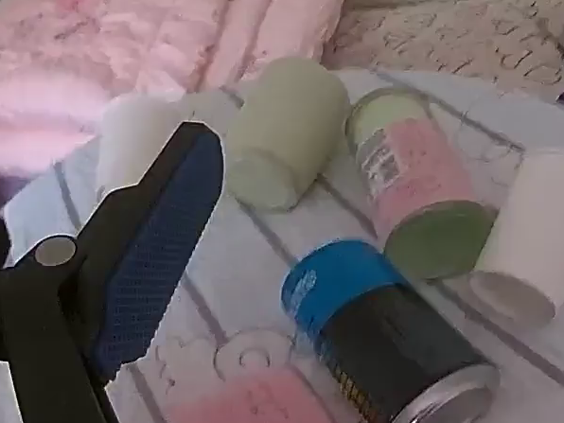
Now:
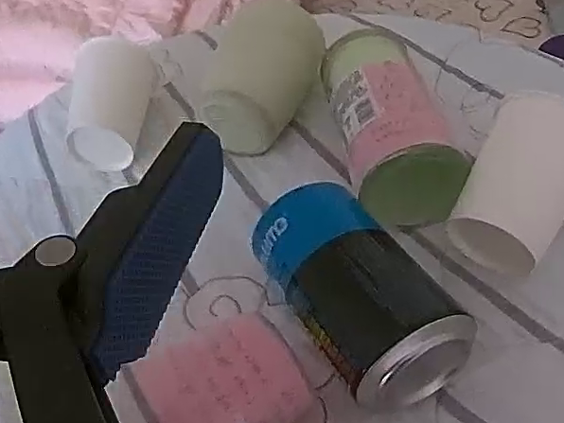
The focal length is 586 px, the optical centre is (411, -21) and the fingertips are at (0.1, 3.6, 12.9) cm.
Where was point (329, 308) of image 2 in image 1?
[356, 359]
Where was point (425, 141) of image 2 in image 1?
[448, 198]
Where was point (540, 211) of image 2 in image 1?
[562, 262]
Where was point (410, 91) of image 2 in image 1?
[433, 147]
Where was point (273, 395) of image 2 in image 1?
out of view
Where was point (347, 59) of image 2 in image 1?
[371, 117]
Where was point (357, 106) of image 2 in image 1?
[382, 164]
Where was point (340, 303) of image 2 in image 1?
[367, 354]
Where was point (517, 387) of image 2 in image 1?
out of view
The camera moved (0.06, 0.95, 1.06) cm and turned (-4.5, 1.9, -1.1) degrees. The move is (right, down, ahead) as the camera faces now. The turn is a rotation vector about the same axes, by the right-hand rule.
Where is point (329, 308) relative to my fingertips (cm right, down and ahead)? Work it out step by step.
In image 1: (356, 359)
Lens distortion: too large to triangulate
Depth by eye ≈ 22.2 cm
Right of the camera ≈ -3.5 cm
Down from the camera ≈ 14.2 cm
Offset = (right, down, depth) - fingertips = (-3.5, 14.2, 22.2) - (0.1, 3.6, 12.9) = (-3.6, 10.6, 9.3) cm
Would closing now pinch that exact spot? no
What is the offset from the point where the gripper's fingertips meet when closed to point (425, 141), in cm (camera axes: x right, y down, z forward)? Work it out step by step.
In image 1: (448, 198)
Lens distortion: too large to triangulate
Depth by eye ≈ 30.8 cm
Right of the camera ≈ 0.7 cm
Down from the camera ≈ 8.7 cm
Offset = (right, down, depth) - fingertips = (0.7, 8.7, 30.8) - (0.1, 3.6, 12.9) = (0.6, 5.1, 17.9) cm
Would closing now pinch that exact spot? no
